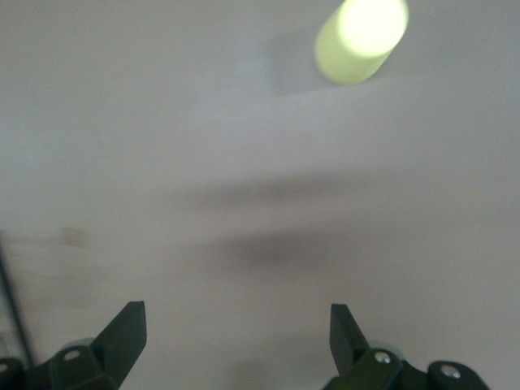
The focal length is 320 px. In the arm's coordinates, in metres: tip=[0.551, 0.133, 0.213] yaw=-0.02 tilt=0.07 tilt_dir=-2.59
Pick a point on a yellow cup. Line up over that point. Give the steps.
Yellow cup: pixel (361, 32)
Going straight down, the gripper lands at: (261, 219)
Gap right in the picture ≈ 0.090 m
Gap up in the picture ≈ 0.179 m
Picture right, in the arm's axes = (cos(yaw), sin(yaw)) = (cos(-0.02), sin(-0.02)) = (1.000, -0.020)
Picture up, in the arm's axes = (-sin(yaw), cos(yaw)) = (0.020, 1.000)
Move = gap right × picture right + gap up × picture up = 0.090 × (1.000, -0.020) + 0.179 × (0.020, 1.000) = (0.094, 0.177) m
Goal = tip + move = (0.551, 0.133) + (0.094, 0.177) = (0.645, 0.310) m
Distance to move = √(0.094² + 0.177²) = 0.200 m
Already lined up (within 0.02 m)? 0.200 ≥ 0.02, so no
